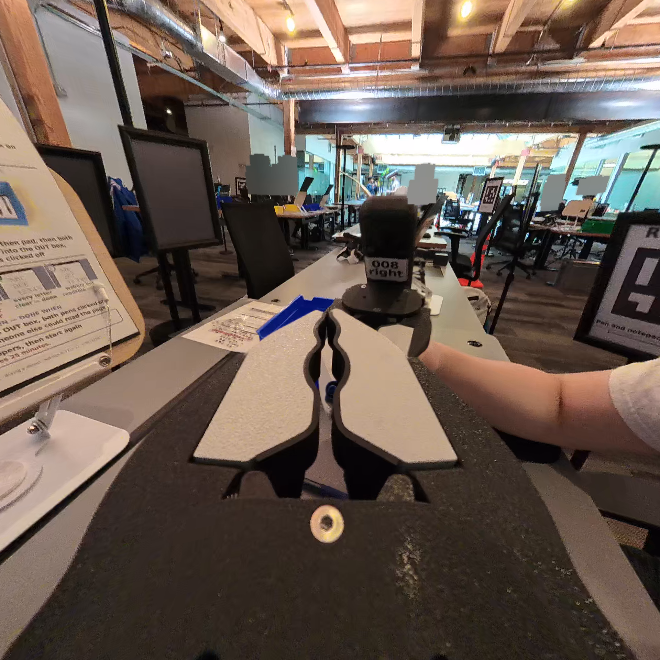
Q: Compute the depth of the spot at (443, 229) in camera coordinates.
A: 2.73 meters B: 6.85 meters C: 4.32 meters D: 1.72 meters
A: A
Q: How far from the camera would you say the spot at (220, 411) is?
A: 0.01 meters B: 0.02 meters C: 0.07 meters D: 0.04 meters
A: C
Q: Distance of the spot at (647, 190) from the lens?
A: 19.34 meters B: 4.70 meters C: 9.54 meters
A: B
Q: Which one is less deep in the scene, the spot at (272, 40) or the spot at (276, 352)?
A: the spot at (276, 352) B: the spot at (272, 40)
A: A
